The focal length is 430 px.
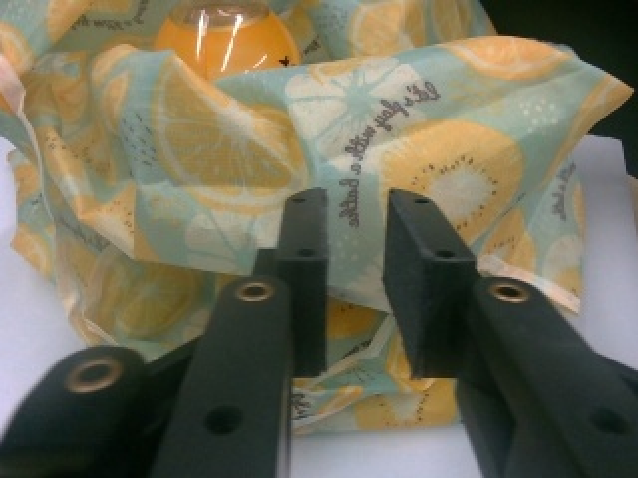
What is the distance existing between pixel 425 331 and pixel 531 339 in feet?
0.08

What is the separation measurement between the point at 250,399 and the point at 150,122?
113 millimetres

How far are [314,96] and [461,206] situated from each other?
6.0 centimetres

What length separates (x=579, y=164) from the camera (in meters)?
0.33

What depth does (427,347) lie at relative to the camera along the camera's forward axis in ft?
0.28

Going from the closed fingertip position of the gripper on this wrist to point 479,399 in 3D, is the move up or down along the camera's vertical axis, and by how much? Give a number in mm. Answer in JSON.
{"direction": "down", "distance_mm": 33}

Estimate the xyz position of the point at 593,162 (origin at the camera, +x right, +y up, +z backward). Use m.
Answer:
(0.216, 0.060, -0.334)

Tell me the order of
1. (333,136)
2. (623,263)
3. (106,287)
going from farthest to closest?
(623,263), (106,287), (333,136)

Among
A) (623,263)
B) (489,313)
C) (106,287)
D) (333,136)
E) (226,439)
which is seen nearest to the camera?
(226,439)

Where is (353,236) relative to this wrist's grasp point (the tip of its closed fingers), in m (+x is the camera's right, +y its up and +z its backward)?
(0.004, -0.004, -0.030)

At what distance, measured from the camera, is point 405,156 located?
0.444 ft

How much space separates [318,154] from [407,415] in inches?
4.69

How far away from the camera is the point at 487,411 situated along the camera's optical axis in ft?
0.24

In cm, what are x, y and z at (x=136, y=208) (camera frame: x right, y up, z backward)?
(-6.3, 1.1, -15.0)

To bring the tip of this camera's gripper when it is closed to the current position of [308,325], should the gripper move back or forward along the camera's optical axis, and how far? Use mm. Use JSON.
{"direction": "back", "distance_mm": 24}

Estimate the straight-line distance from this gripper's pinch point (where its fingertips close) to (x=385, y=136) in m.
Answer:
0.04

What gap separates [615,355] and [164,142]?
23.6cm

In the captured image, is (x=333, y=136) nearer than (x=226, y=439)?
No

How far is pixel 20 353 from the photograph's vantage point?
0.710ft

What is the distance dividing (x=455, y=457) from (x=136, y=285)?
0.506ft

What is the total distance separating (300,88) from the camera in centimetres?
14.1

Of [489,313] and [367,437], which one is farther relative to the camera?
[367,437]

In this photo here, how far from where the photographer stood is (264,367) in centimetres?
6.0

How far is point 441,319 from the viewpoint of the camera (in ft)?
0.28

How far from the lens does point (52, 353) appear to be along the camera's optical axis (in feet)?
0.71

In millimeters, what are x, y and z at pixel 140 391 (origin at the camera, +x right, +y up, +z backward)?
(-25, -21, -60)

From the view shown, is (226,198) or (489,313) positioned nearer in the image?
(489,313)
